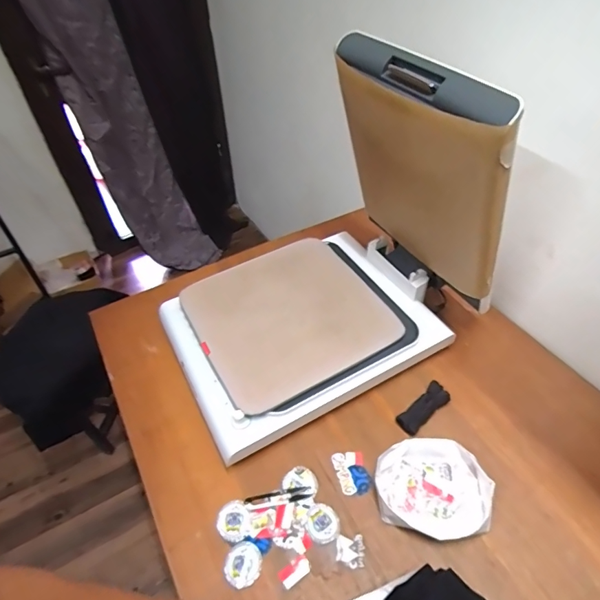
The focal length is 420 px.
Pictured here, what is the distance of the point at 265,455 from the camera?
2.678 ft

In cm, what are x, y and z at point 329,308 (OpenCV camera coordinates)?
(6.8, 2.0, 96.3)

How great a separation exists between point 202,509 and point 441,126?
0.764 metres

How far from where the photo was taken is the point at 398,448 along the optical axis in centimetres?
78.4

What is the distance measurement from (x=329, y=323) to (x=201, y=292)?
1.004 feet

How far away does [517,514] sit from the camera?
2.430 ft

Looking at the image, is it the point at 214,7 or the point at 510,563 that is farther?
the point at 214,7

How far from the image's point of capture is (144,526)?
1459 millimetres

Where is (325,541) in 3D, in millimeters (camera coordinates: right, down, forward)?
(44, 413, 711)

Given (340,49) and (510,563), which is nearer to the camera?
(510,563)

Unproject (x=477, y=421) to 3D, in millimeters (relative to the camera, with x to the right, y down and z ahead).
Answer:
(368, 252, 866)

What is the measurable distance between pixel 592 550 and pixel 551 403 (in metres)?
0.295

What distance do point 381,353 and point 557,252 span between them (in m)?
0.446

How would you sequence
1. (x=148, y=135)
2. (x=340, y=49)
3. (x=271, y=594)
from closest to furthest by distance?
1. (x=271, y=594)
2. (x=340, y=49)
3. (x=148, y=135)

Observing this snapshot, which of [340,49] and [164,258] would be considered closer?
[340,49]

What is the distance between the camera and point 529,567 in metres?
0.685

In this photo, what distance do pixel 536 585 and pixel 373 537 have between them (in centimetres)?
26.2

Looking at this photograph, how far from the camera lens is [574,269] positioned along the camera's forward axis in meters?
0.910

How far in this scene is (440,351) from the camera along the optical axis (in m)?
0.962

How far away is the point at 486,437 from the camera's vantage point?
0.843 m

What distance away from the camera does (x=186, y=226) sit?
262.1cm

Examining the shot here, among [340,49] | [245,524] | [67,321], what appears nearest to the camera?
[245,524]

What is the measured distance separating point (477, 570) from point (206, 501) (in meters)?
0.474
